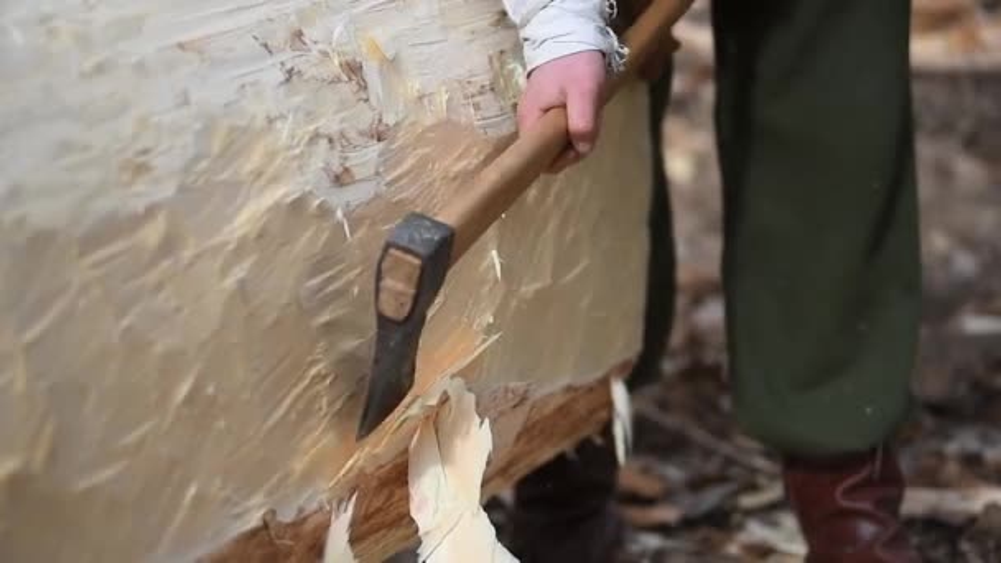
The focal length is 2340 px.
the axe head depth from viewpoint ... 5.5 ft
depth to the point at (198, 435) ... 5.5 ft
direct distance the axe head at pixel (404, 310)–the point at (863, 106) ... 2.0 ft
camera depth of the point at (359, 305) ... 5.8 ft
